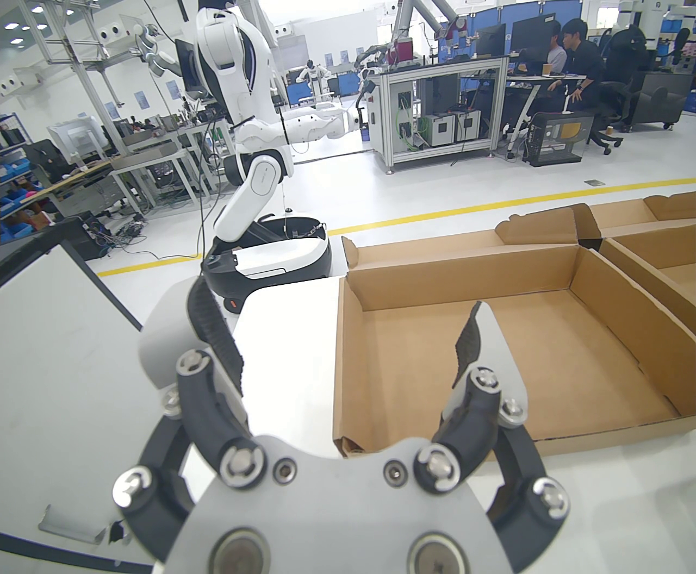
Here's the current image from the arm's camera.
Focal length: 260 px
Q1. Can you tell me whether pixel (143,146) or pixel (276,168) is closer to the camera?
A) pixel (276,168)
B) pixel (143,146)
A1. A) pixel (276,168)

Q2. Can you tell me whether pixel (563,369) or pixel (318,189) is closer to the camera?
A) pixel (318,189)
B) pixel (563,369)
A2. B) pixel (563,369)

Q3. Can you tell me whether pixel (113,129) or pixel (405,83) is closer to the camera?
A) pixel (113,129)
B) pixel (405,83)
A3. B) pixel (405,83)

